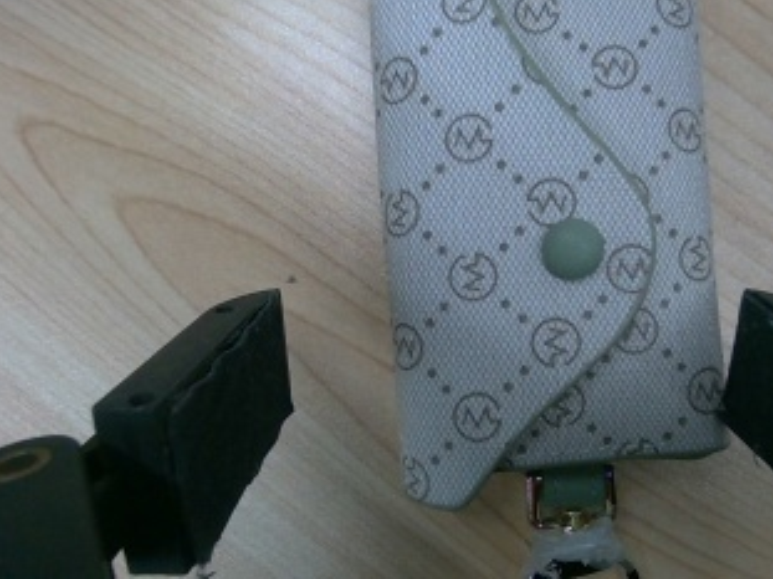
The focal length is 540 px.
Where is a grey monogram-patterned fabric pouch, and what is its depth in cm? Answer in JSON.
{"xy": [540, 105], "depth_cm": 9.4}
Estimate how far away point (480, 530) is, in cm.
11.9
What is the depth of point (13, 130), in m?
0.123
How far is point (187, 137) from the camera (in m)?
0.122
